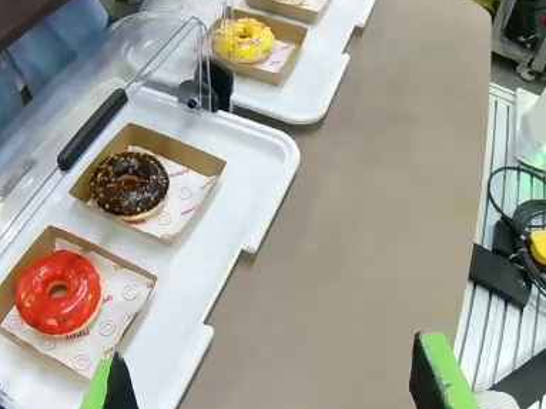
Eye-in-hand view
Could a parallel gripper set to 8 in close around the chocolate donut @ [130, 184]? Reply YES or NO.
YES
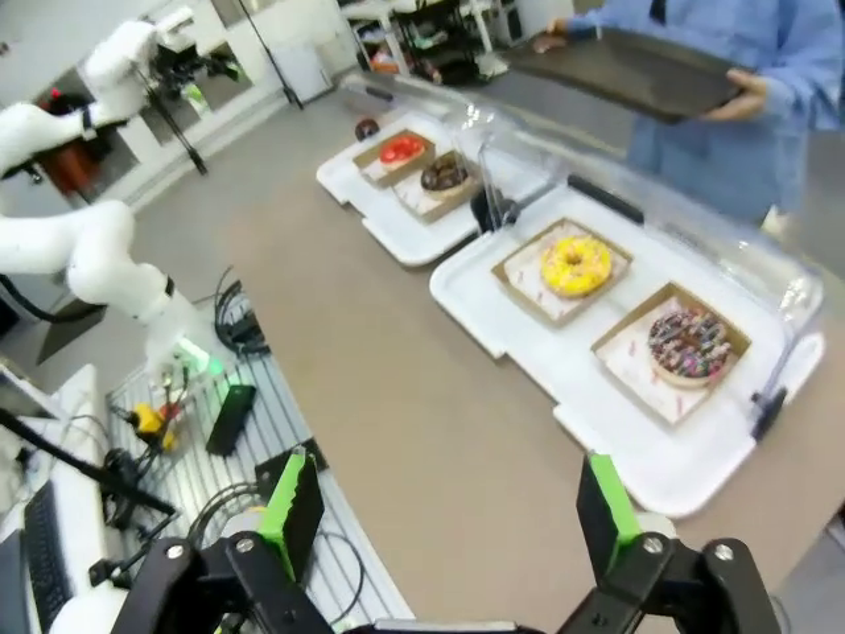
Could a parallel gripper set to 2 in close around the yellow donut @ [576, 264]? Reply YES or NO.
NO
